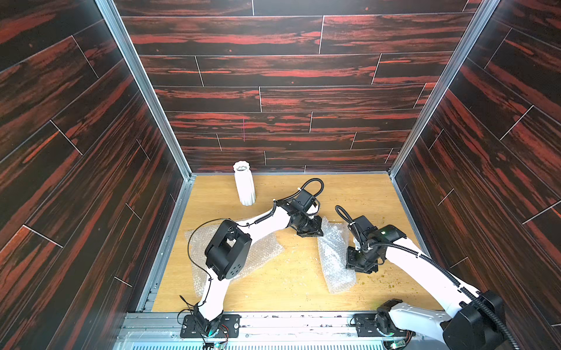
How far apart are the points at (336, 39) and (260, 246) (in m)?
0.82
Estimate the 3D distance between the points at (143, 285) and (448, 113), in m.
1.42
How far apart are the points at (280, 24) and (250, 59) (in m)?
0.15
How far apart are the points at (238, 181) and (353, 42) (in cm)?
68.6
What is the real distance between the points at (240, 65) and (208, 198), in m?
0.64
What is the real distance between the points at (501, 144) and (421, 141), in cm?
39.3
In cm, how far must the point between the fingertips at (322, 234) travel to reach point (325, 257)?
9.5
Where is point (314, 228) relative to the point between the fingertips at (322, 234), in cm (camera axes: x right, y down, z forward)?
-4.8, -4.0, -8.4
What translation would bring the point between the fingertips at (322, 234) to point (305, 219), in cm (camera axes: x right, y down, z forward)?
-8.1, -7.4, -9.9
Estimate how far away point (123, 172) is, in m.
0.76
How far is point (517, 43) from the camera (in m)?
0.60
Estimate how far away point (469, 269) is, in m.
0.76
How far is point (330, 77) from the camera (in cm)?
83.2
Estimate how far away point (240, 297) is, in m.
0.82
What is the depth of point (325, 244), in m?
0.83
